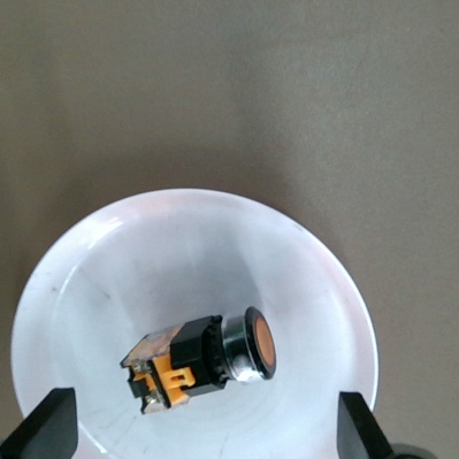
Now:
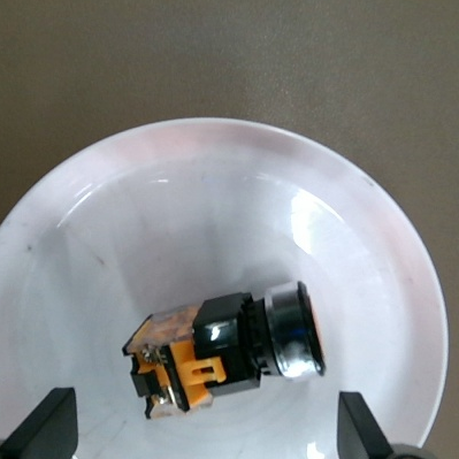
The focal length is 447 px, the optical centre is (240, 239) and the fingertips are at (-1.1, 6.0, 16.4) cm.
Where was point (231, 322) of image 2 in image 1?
[197, 341]
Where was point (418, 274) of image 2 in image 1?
[351, 295]
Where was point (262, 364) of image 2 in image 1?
[222, 371]
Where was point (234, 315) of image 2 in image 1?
[199, 335]
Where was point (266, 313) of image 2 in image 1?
[222, 333]
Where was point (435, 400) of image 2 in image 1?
[372, 394]
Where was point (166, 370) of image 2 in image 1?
[152, 378]
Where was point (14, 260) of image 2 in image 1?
[43, 299]
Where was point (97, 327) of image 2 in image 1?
[108, 345]
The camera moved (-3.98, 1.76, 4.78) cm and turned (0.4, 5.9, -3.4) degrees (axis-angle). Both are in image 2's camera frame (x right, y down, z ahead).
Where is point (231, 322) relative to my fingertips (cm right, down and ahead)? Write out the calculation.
In image 1: (197, 341)
Lens distortion: small
Without the rotation = (197, 341) rotated by (-0.4, -5.9, 3.4) degrees = (144, 342)
Shift in x = 144 - 231 = -87 px
Pixels from centre = 144 - 240 = -96 px
Depth = (focal length · move right - pixels from centre · move ahead) / shift = (447 · (-3.98) - (-96) · 4.78) / (-87) = (-1779.06 - (-458.88)) / (-87) = -1320.18 / (-87) = 15.2 cm
Right of the camera = (x - centre x) · depth / focal length = (231 - 240) · 15.2 / 447 = -0.3 cm
Down from the camera = (y - centre y) · depth / focal length = (322 - 239) · 15.2 / 447 = 2.8 cm
From the fingertips = (right, down, depth) - fingertips = (-0.3, 2.8, 15.2) - (-1.1, 6.0, 16.4) = (0.8, -3.2, -1.2) cm
If I closed now, would that point be between the fingertips? no
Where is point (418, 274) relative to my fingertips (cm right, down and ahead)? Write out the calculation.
In image 1: (351, 295)
Lens distortion: small
Without the rotation = (351, 295) rotated by (-0.4, -5.9, 3.4) degrees = (300, 302)
Shift in x = 300 - 418 = -118 px
Pixels from centre = 300 - 240 = 60 px
Depth = (focal length · move right - pixels from centre · move ahead) / shift = (447 · (-3.98) - 60 · 4.78) / (-118) = (-1779.06 - 286.8) / (-118) = -2065.86 / (-118) = 17.5 cm
Right of the camera = (x - centre x) · depth / focal length = (418 - 240) · 17.5 / 447 = 7.0 cm
Down from the camera = (y - centre y) · depth / focal length = (274 - 239) · 17.5 / 447 = 1.4 cm
From the fingertips = (right, down, depth) - fingertips = (7.0, 1.4, 17.5) - (-1.1, 6.0, 16.4) = (8.1, -4.6, 1.1) cm
If I closed now, would that point be between the fingertips? no
